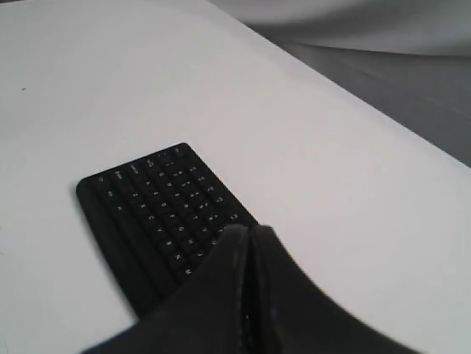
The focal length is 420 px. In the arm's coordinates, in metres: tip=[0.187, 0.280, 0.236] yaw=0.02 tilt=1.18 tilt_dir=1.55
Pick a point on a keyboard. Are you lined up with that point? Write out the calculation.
Keyboard: pixel (155, 201)
Where the gripper would land if lowered vertically: below the image
Gap right in the image: about -0.068 m
Gap up in the image: about 0.235 m
Image right, in the arm's axes = (cos(yaw), sin(yaw)) = (cos(0.02), sin(0.02)) = (1.000, 0.020)
Image up, in the arm's axes = (-sin(yaw), cos(yaw)) = (-0.020, 1.000)
Move = gap right * image right + gap up * image up = -0.068 * (1.000, 0.020) + 0.235 * (-0.020, 1.000) = (-0.073, 0.234) m
New position = tip + move = (0.187, 0.280) + (-0.073, 0.234) = (0.114, 0.514) m
Length of the move = sqrt((-0.073)^2 + 0.234^2) = 0.245 m
Lined up (within 0.02 m)? 0.245 >= 0.02, so no
